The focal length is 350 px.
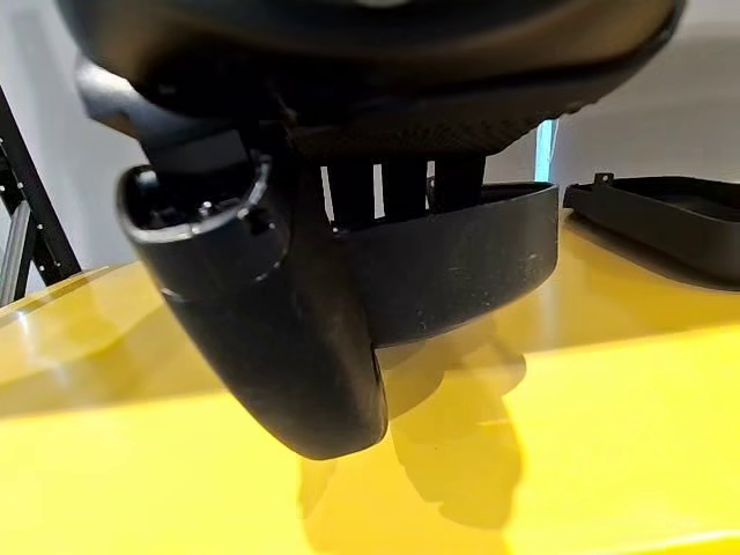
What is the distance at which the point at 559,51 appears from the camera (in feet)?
0.16

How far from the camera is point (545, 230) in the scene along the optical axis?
94 millimetres

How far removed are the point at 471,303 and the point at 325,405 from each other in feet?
0.14

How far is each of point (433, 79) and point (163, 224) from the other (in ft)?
0.16

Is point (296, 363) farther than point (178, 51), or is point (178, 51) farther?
point (296, 363)

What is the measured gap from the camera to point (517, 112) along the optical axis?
0.06 metres

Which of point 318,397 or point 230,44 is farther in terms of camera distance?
point 318,397

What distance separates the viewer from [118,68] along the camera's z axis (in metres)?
0.05

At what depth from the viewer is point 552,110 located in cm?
6.2

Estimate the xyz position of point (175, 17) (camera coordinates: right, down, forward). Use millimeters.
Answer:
(-24, -34, 43)

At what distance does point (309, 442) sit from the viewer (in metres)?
0.08

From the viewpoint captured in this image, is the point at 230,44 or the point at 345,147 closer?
the point at 230,44

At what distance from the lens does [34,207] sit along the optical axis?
0.54 m

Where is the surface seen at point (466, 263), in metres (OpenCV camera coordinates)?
(0.023, -0.006, 0.083)

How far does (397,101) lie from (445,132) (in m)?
0.02

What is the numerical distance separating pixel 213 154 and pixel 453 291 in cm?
5.7

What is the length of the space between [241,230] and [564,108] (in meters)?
0.06

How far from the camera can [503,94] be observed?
0.186 feet

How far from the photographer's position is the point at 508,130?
0.07 m

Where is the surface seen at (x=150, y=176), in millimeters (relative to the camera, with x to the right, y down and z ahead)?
(-36, -19, 58)
